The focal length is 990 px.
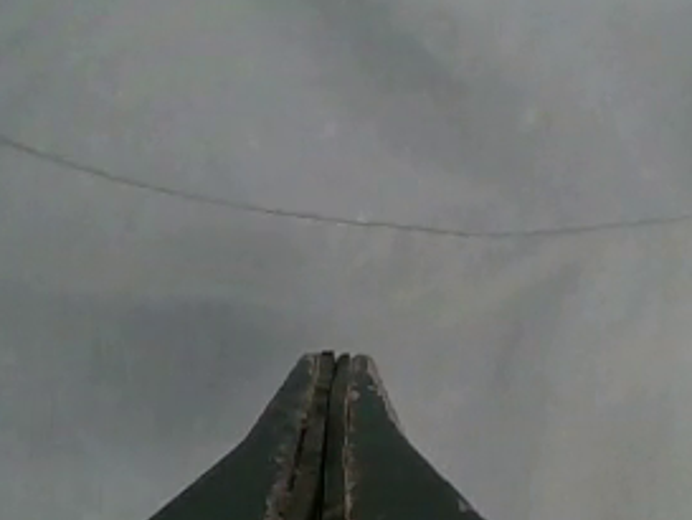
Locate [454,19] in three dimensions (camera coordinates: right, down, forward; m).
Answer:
(0.020, -0.044, 0.177)

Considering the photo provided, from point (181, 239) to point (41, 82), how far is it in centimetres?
3.6

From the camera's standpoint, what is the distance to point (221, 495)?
0.09m

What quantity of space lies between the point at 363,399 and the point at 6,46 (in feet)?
0.29

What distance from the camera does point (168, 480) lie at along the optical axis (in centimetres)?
18.7

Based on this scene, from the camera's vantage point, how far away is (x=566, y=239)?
0.19m

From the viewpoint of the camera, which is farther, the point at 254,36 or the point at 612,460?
the point at 612,460

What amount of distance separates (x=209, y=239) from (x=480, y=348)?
0.06 m

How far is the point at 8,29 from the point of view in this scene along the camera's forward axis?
16.5cm

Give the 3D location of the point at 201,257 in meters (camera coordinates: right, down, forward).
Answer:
(-0.026, -0.001, 0.179)

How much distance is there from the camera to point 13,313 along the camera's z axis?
175 millimetres

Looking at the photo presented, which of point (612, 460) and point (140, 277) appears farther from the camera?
point (612, 460)

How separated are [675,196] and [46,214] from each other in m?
0.12

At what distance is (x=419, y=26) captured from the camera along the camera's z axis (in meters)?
0.18

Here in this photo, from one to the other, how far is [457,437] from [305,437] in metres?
0.09

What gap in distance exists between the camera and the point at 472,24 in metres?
0.18

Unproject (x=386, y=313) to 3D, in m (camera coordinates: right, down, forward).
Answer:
(0.008, 0.010, 0.186)

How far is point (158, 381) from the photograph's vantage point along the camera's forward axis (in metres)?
0.18

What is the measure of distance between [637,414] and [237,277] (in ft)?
0.28

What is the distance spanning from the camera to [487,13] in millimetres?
178
